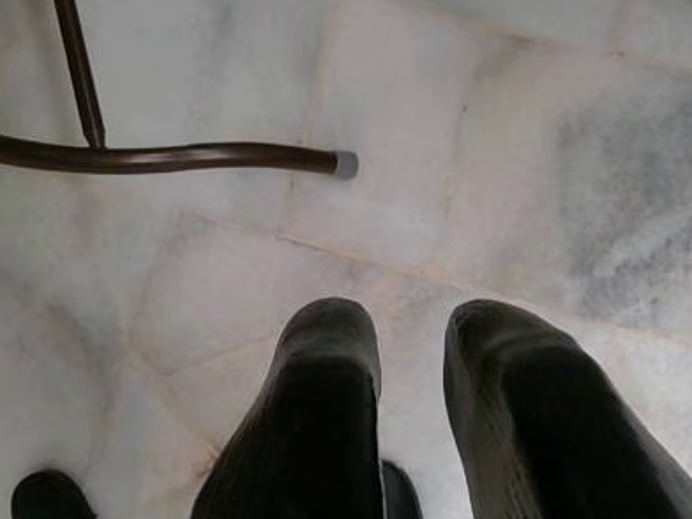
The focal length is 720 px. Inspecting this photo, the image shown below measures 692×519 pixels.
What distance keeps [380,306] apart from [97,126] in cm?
30.1

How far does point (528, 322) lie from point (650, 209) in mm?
649

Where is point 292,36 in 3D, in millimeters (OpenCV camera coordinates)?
(-56, -231, 742)

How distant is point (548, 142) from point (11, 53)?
1.913 ft

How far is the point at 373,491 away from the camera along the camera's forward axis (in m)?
0.065

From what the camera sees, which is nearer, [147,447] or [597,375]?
[597,375]

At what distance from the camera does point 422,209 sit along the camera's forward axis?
69.4cm

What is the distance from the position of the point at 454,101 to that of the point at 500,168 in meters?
0.082

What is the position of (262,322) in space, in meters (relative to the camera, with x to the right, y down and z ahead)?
(-0.081, 0.061, 0.681)

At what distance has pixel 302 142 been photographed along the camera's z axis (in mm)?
717

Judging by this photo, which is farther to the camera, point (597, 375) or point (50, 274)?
point (50, 274)

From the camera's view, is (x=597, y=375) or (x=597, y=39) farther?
(x=597, y=39)

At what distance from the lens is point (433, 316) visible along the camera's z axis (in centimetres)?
67.1

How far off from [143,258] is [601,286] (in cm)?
43.8

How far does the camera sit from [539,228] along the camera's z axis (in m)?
0.682

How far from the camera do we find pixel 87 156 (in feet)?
1.864

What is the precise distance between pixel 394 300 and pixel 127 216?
28.2cm

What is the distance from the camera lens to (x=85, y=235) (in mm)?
713

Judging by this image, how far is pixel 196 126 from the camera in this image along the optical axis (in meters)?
0.729

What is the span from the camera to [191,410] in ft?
2.186

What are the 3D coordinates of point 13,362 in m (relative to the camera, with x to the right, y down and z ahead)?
(-0.334, 0.104, 0.691)
